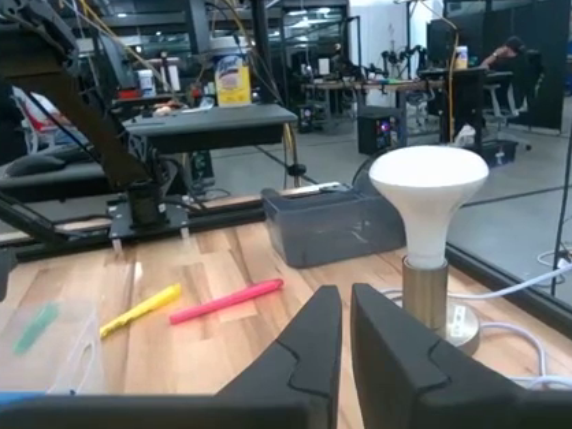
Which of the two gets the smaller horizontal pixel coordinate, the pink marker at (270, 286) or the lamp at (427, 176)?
the pink marker
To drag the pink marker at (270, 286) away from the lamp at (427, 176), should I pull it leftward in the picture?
yes
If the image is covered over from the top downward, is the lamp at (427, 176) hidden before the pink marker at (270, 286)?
yes
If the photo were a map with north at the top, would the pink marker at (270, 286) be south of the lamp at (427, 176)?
yes
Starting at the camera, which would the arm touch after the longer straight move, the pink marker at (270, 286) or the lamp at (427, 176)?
the pink marker
